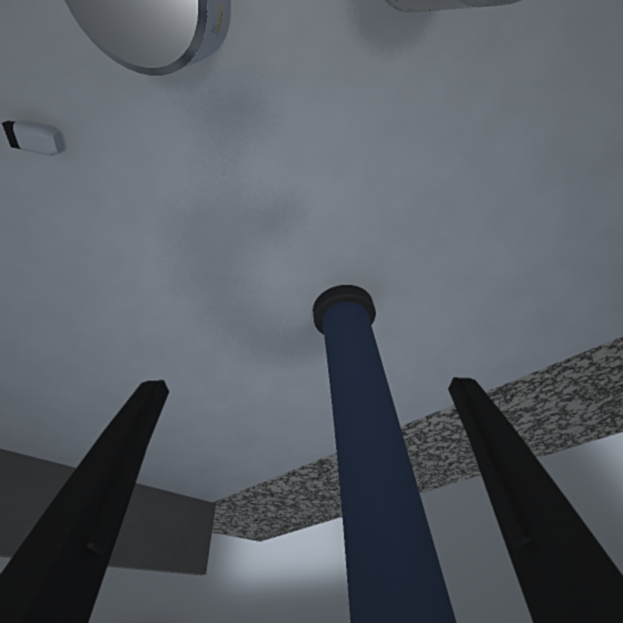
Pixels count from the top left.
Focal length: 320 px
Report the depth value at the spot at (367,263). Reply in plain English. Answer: Roughly 0.416 metres from the viewpoint.
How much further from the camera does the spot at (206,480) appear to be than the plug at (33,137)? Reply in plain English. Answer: The spot at (206,480) sits 0.593 metres further back.
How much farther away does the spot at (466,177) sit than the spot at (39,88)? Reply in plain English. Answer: 0.076 metres farther.
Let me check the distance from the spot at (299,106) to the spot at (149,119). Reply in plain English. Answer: About 0.139 metres, straight-line.
